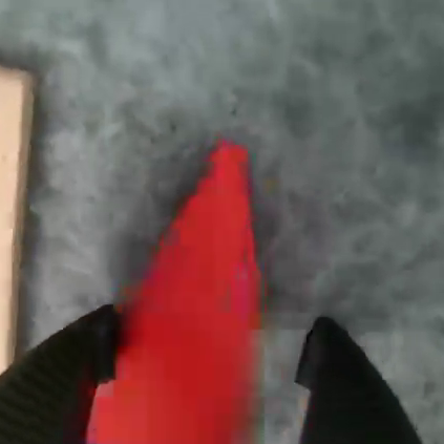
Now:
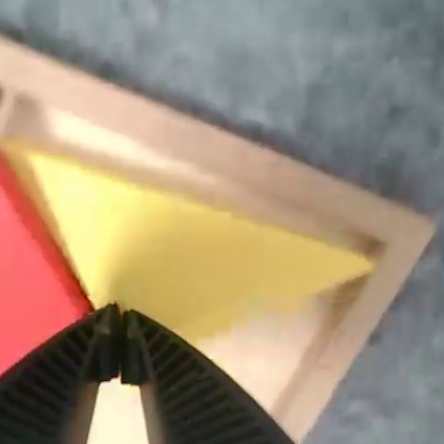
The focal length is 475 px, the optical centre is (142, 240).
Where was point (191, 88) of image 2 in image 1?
out of view
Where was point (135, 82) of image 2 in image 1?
out of view
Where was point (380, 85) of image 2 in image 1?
out of view
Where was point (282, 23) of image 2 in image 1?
out of view
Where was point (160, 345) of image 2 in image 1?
on the gripper
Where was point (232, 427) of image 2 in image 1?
on the gripper
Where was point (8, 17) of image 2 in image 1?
out of view
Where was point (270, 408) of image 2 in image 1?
out of view
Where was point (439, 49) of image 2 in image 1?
out of view
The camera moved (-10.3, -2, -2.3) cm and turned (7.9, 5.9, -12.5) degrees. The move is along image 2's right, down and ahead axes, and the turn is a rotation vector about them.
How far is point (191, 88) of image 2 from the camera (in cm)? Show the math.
Same point in image 1: out of view, so can't triangulate
Estimated depth ≈ 11.8 cm
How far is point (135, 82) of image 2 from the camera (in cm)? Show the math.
Same point in image 1: out of view, so can't triangulate
Estimated depth ≈ 11.8 cm
